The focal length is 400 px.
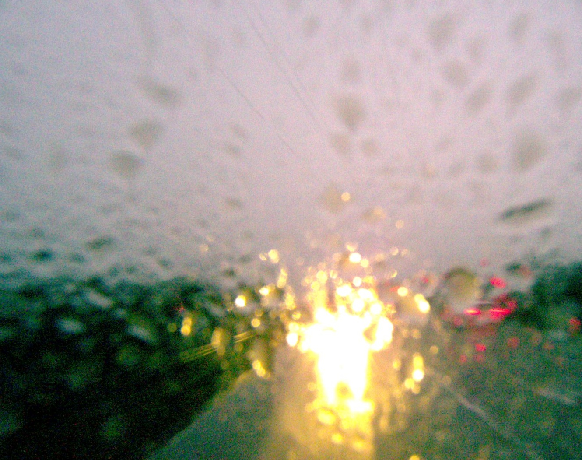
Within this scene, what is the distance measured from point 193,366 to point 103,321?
2909mm

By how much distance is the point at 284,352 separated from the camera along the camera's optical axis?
13.6 metres

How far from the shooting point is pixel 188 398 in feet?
22.9

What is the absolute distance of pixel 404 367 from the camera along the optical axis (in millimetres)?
9287

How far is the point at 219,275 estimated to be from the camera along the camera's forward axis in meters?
27.0

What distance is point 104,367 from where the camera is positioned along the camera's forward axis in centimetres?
976

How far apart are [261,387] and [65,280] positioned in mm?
48657

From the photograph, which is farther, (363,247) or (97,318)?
(363,247)

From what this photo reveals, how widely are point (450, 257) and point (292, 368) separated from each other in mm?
8238

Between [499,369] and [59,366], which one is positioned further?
[59,366]

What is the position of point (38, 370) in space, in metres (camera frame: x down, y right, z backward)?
(2.86, -5.03, -8.45)

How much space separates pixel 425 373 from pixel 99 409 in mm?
6312

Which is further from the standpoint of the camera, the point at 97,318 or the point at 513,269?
the point at 513,269

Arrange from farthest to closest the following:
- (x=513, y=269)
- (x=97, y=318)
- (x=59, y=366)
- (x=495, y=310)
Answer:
(x=513, y=269) > (x=495, y=310) > (x=97, y=318) > (x=59, y=366)

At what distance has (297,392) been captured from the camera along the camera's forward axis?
7.30 metres

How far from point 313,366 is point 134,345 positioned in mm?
4954

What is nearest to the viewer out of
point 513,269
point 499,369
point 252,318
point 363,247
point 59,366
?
point 499,369

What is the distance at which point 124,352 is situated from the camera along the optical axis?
1116cm

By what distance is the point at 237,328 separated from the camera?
22.8 meters

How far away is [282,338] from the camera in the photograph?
1768 cm

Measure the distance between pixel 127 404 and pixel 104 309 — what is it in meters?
4.35

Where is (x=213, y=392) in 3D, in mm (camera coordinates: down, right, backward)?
(3117, -1477, -7519)

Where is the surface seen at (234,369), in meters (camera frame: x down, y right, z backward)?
(3.68, -1.49, -10.40)
